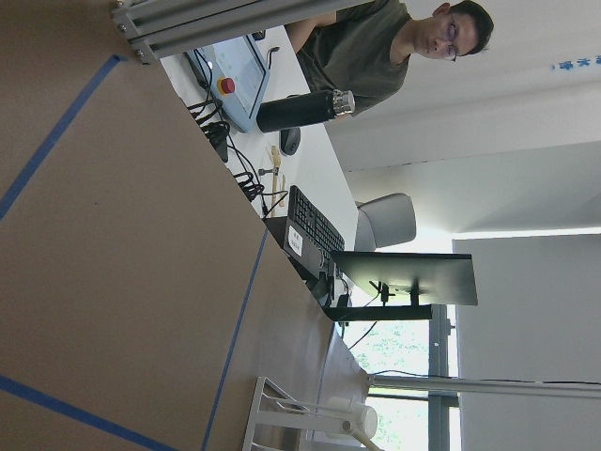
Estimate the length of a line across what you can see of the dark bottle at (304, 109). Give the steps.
Actual size ≈ 6.7 cm
Endpoints: (302, 95), (307, 124)
Apparent size = √((307 - 302)² + (124 - 95)²) = 29 px
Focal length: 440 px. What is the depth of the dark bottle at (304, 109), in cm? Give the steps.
Distance = focal length · actual size / apparent size = 440 · 6.7 / 29 = 101.7 cm
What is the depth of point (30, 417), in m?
0.376
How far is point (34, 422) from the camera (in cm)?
37.8
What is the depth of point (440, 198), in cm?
251.0
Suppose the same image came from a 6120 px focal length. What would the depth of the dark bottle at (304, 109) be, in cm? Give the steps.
Distance = focal length · actual size / apparent size = 6120 · 6.7 / 29 = 1413.9 cm
